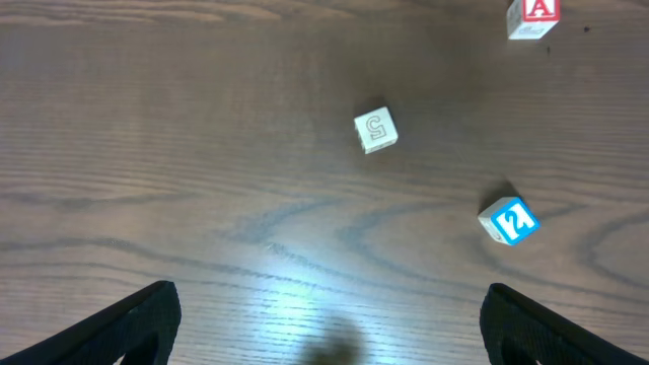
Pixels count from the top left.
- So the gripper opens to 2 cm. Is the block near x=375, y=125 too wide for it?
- yes
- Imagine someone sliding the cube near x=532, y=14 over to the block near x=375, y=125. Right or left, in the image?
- left
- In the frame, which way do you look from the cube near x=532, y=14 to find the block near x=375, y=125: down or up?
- down
